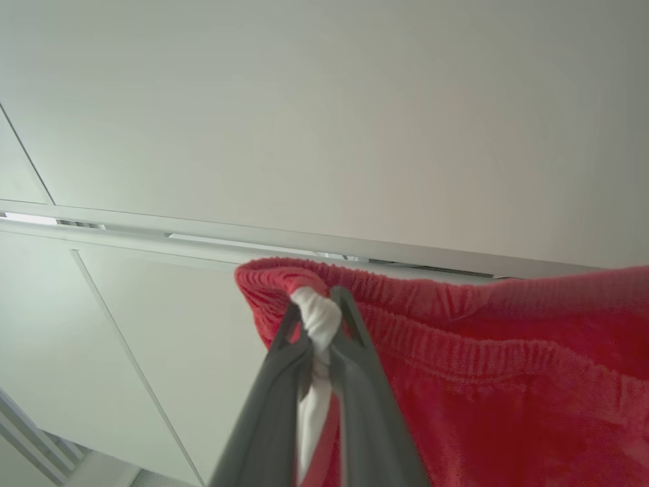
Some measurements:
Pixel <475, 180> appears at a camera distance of twelve inches.
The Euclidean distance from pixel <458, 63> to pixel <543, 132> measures four inches.
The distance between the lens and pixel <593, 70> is ten inches.
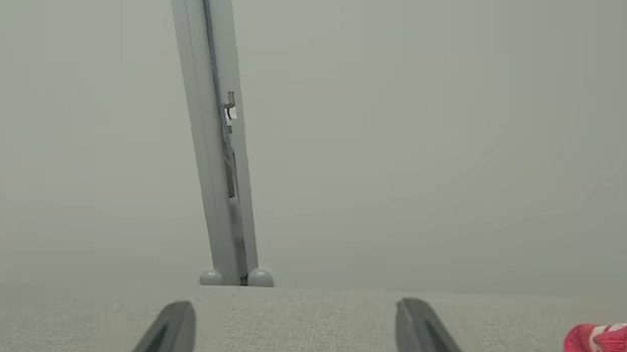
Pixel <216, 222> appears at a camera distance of twenty-eight inches.
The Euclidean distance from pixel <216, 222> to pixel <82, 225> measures nine inches.
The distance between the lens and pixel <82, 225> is twenty-nine inches.
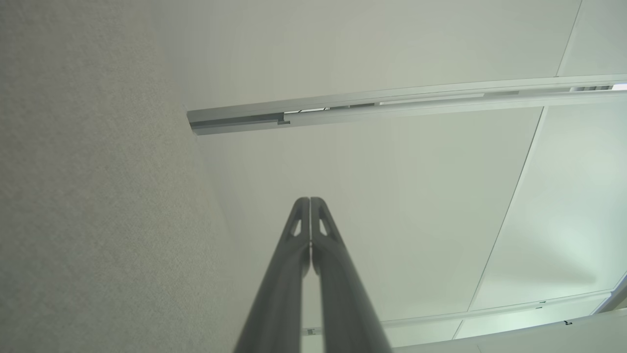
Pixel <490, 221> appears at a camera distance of thirty-two inches.
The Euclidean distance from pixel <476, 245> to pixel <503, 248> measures four inches.
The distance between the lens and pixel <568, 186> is twenty-nine inches.
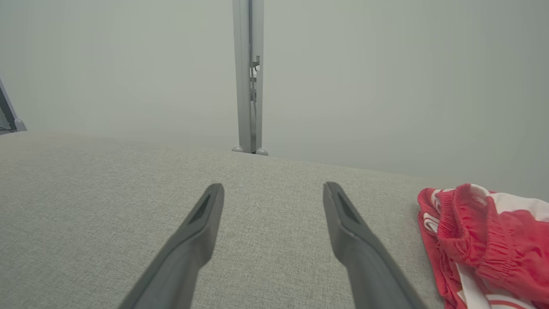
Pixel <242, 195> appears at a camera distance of twelve inches.
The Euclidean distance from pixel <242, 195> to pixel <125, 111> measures twenty-six inches.
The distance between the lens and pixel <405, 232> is eleven inches.
